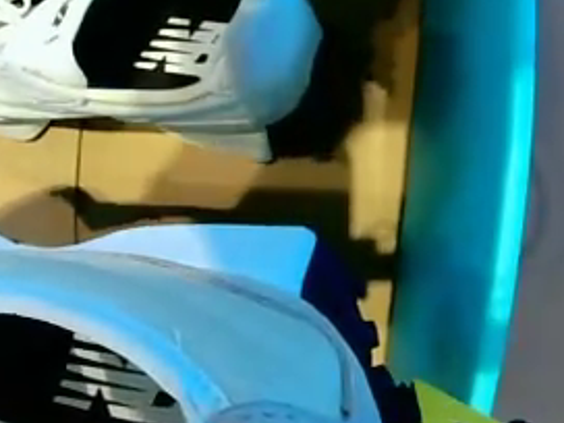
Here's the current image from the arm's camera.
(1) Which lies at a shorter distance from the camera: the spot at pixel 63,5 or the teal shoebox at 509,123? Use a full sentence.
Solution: In the depth comparison of the spot at pixel 63,5 and the teal shoebox at 509,123, the closer one is the teal shoebox at 509,123.
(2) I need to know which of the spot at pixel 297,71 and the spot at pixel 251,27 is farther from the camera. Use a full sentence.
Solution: When the spot at pixel 297,71 and the spot at pixel 251,27 are compared by camera distance, the farther is the spot at pixel 297,71.
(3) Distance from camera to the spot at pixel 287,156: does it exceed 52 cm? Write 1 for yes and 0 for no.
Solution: 0
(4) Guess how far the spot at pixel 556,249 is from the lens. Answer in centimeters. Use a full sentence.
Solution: The spot at pixel 556,249 lies at roughly 25.3 cm from the camera.
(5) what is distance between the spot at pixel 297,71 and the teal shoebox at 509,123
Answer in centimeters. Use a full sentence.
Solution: The distance from the spot at pixel 297,71 to the teal shoebox at 509,123 is 8.3 cm.
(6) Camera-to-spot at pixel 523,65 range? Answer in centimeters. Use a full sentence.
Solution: The image puts the spot at pixel 523,65 at a depth of 11.3 cm.
